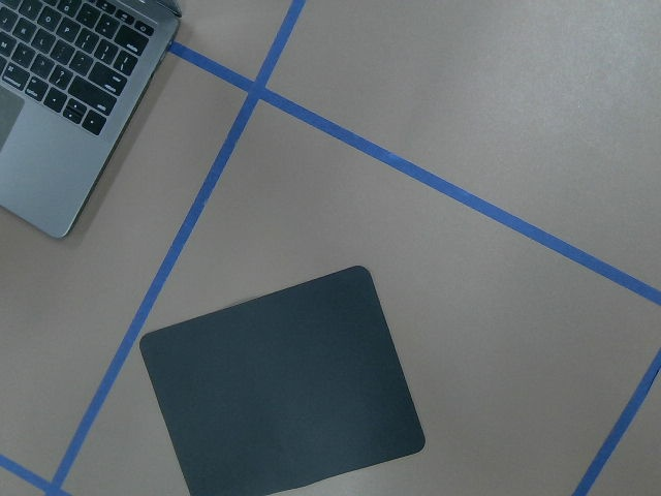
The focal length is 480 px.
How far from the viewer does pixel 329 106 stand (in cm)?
39.2

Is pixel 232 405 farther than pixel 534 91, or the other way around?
pixel 232 405

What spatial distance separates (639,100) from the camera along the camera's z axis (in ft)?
1.225

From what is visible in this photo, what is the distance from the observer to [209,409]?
0.411 metres

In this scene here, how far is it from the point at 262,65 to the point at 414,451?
0.345m

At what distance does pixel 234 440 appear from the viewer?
41.0 centimetres

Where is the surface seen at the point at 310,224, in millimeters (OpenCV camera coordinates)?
(-17, -18, 397)

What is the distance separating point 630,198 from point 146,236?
0.399 metres

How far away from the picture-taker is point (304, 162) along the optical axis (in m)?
0.395

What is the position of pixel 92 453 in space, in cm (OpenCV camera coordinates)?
(-21.1, 18.3, 42.1)

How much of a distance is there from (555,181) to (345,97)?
182mm

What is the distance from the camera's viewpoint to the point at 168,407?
41.3 centimetres

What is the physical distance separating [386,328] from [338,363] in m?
0.051

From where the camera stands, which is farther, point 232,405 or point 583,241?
point 232,405

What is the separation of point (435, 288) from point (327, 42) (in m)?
0.220

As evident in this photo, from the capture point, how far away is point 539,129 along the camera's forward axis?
380 mm

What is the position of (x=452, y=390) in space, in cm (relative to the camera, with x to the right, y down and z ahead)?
(10.1, 11.9, 39.5)

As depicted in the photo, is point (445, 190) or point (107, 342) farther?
point (107, 342)

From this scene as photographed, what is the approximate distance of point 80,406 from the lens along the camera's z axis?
42.0 cm

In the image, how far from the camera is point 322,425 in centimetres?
40.4

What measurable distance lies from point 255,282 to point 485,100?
0.240 m
